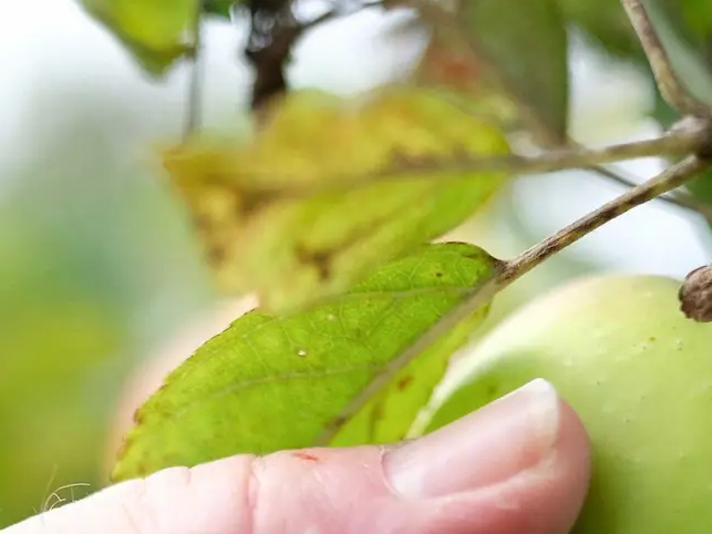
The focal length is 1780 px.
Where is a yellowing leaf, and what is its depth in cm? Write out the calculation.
Position in the image: (313, 369)
Edges: (119, 461), (498, 266)
Size in the image = sqrt((498 - 119)^2 + (461 - 266)^2) = 426 px
True size ≈ 4.1 cm
Distance from the camera = focal length * true size / size in the image = 1780 * 4.1 / 426 = 17.1 cm
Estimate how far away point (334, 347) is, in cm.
17.0
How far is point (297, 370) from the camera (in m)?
0.17
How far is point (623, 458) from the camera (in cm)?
16.7
